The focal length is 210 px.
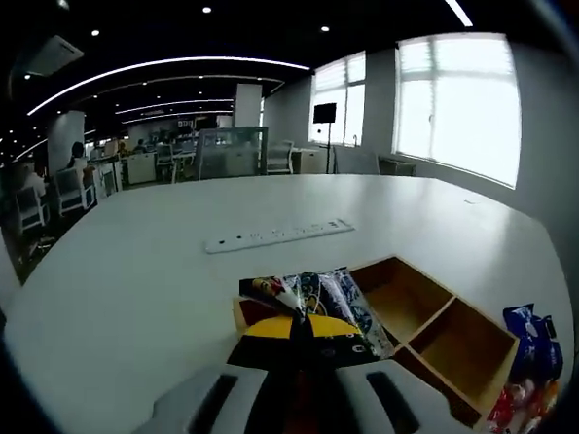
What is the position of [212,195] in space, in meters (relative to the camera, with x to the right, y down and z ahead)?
(-0.241, -0.069, 0.606)

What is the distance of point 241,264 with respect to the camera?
283mm

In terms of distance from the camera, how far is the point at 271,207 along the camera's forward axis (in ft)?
1.69

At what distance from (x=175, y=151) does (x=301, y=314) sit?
5.50 m

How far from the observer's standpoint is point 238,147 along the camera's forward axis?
1.12m

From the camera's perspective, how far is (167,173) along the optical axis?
175.34 inches

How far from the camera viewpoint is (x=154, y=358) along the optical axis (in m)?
0.12

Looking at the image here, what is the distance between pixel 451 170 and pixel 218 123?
565.0cm

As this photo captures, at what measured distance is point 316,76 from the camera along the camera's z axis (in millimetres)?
3675

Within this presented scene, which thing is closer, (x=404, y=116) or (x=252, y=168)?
(x=252, y=168)

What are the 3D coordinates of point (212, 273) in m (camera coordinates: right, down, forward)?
(-0.105, 0.077, 0.256)

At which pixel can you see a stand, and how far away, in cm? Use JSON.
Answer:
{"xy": [324, 114], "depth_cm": 313.1}

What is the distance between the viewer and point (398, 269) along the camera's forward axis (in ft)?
0.72

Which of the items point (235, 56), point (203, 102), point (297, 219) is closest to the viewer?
point (297, 219)

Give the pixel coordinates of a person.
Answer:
(77, 158)

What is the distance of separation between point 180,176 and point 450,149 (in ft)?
14.61

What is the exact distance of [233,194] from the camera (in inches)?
24.64

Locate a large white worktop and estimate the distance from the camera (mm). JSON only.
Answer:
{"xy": [130, 274], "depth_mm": 224}

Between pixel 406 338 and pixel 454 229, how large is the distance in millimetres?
446

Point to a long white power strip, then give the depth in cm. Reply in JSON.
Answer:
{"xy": [278, 235], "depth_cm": 36.9}

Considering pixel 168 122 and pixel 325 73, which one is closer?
pixel 325 73
